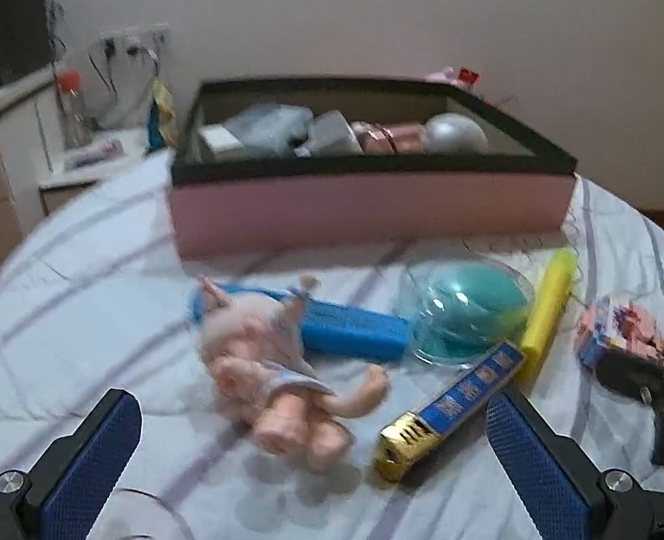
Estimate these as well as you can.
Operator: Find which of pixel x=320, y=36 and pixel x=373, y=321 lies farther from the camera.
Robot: pixel x=320, y=36
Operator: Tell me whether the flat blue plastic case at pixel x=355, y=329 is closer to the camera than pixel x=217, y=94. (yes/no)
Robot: yes
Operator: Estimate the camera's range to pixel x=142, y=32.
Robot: approx. 107.8 cm
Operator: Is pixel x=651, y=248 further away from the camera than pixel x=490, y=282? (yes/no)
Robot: yes
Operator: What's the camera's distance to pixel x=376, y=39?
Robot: approx. 124.8 cm
